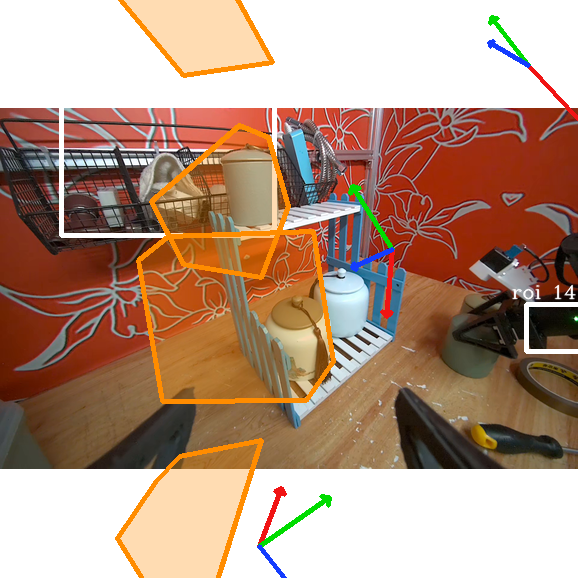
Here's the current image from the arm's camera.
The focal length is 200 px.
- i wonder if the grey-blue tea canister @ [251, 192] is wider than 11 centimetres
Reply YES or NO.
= NO
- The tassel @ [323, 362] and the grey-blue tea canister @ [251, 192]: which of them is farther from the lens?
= tassel
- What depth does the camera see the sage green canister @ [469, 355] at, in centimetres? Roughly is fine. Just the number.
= 37
